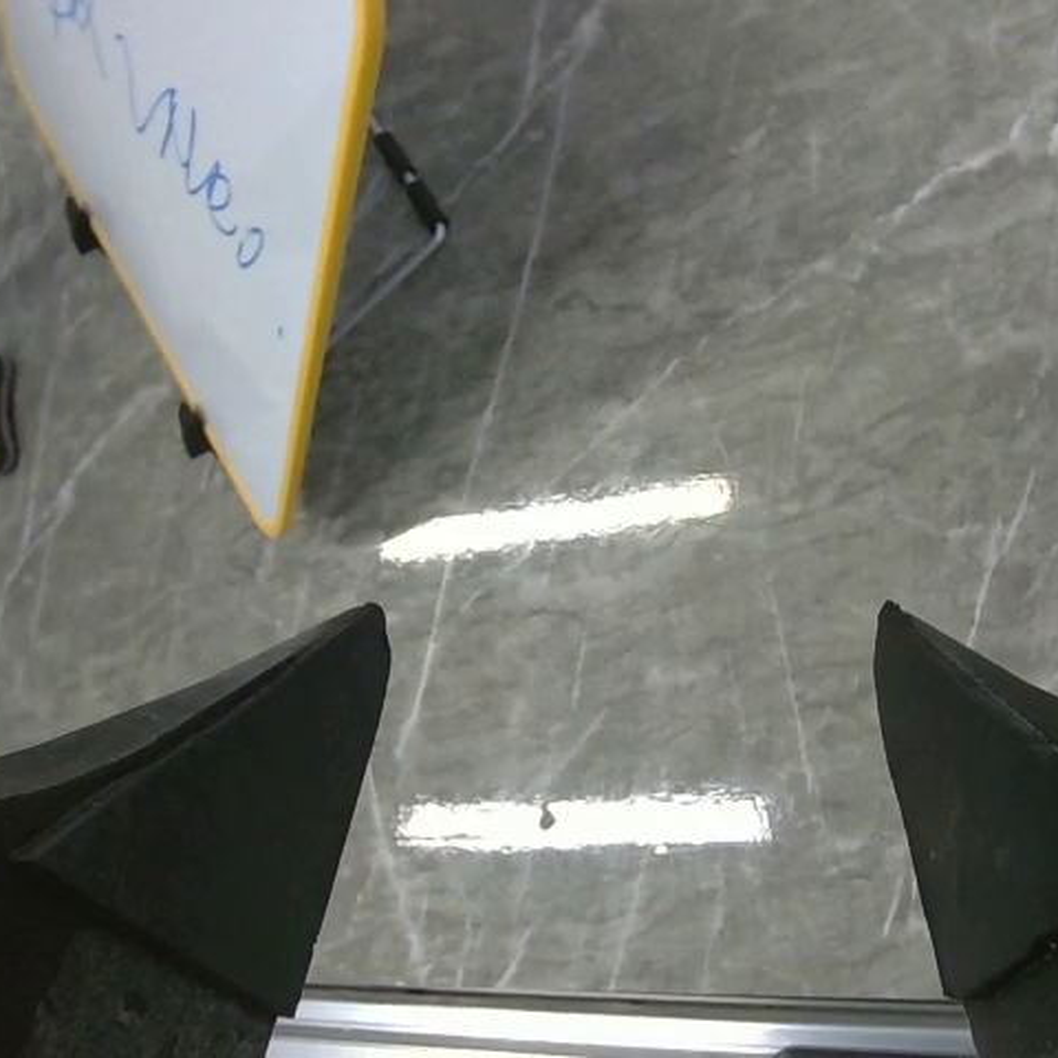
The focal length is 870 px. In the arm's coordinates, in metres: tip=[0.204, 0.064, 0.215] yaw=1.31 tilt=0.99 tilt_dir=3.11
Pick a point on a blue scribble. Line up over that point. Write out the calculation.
Blue scribble: pixel (177, 126)
Spot straight below the gripper: (827, 609)
Error right in the image ≈ -0.224 m
Error up in the image ≈ 0.183 m
Image right, in the arm's axes = (cos(yaw), sin(yaw)) = (cos(1.31), sin(1.31)) = (0.258, 0.966)
Image up, in the arm's axes = (-sin(yaw), cos(yaw)) = (-0.966, 0.258)
Move = error right × image right + error up × image up = -0.224 × (0.258, 0.966) + 0.183 × (-0.966, 0.258) = (-0.235, -0.169) m
Goal = tip + move = (0.204, 0.064) + (-0.235, -0.169) = (-0.031, -0.105) m
Length of the move = √((-0.235)² + (-0.169)²) = 0.289 m
Lined up before moving (within 0.02 m)? 0.289 ≥ 0.02, so no
